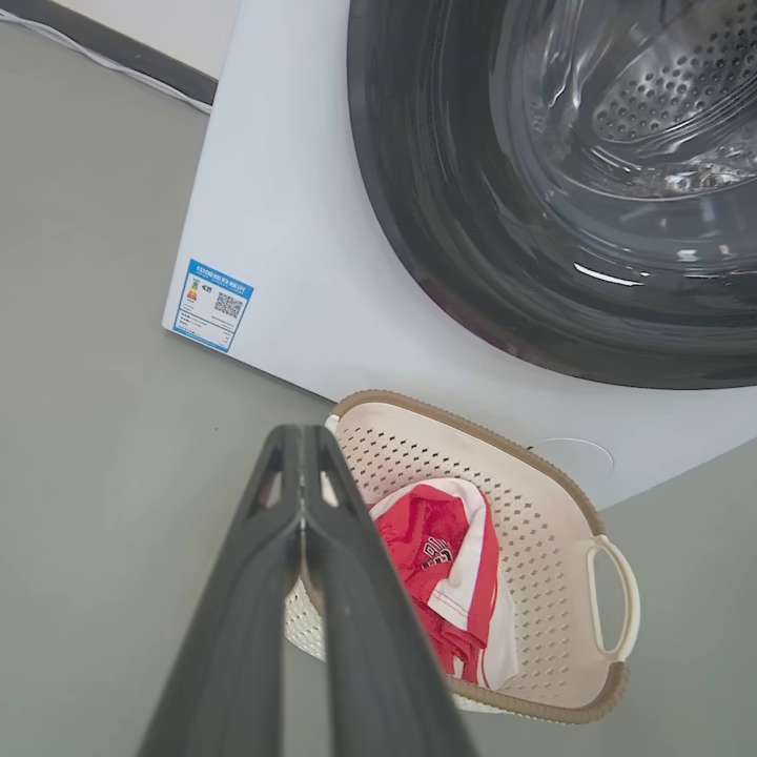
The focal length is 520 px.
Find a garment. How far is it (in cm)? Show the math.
Pixel: (434, 524)
Opposite edges: (418, 483), (507, 679)
Size in the image = sqrt((507 - 418)**2 + (679 - 483)**2) = 215 px
Real size ~ 21.9 cm
Depth = focal length * real size / size in the image = 520 * 21.9 / 215 = 53.0 cm
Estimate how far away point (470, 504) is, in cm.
58.5
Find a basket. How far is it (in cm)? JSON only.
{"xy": [407, 443], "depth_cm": 58.0}
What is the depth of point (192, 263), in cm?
50.8
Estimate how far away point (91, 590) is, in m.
0.44
